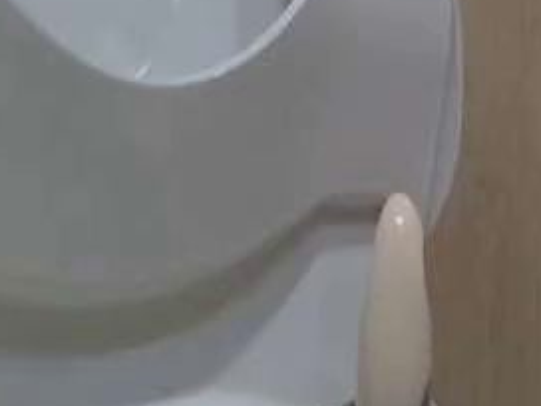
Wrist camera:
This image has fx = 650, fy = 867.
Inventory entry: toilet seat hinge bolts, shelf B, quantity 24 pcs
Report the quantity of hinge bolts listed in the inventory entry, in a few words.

24 pcs

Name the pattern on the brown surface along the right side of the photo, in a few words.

wood grain

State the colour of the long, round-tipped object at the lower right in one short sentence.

It is a pale beige.

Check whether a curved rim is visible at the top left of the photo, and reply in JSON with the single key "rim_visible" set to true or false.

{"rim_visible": true}

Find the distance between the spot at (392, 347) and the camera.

about 18.5 cm

